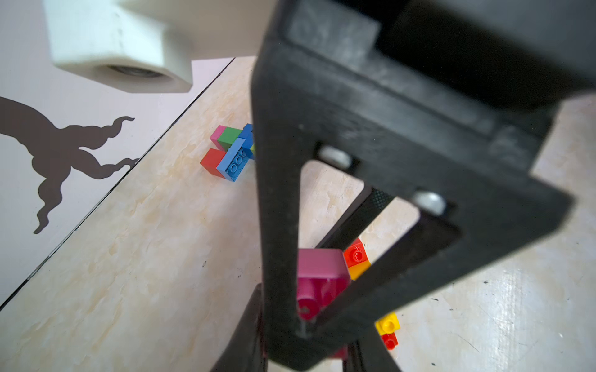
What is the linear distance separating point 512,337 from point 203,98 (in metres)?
0.630

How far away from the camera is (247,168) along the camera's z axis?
0.363 meters

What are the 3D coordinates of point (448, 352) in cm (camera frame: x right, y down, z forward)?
(13.5, 14.9, 19.0)

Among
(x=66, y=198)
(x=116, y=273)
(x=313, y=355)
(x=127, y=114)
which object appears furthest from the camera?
(x=127, y=114)

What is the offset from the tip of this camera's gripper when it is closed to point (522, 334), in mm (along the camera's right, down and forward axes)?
(196, 80, 89)

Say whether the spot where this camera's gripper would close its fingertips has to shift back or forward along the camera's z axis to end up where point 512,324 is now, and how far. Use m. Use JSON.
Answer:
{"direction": "forward", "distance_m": 0.094}

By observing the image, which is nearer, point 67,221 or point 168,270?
point 168,270

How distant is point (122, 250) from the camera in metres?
0.338

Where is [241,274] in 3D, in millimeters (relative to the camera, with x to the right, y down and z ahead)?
(-76, 117, 272)

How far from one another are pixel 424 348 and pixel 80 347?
0.416m

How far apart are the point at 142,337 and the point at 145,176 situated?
0.271 m

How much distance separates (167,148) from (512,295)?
57.2 centimetres

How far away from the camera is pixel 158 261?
311 millimetres

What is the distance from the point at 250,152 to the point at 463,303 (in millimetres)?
326

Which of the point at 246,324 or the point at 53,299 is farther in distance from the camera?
the point at 53,299

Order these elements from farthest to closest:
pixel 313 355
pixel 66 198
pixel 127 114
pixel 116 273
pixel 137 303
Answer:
pixel 127 114, pixel 66 198, pixel 116 273, pixel 137 303, pixel 313 355

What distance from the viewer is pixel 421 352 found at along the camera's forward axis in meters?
0.194

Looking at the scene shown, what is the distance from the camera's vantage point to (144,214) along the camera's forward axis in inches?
14.43

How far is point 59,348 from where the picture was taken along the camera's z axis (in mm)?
280

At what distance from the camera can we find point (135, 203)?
386 mm

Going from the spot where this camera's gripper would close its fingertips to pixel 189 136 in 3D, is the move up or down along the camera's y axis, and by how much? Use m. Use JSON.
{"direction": "up", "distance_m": 0.136}

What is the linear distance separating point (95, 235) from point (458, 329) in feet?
1.773

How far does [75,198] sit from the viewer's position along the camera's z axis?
411 millimetres

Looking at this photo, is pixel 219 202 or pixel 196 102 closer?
pixel 219 202

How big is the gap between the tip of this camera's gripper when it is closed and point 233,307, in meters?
0.202

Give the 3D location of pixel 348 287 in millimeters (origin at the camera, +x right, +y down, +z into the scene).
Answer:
(14, 30, 61)

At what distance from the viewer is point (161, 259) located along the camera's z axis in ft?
1.025
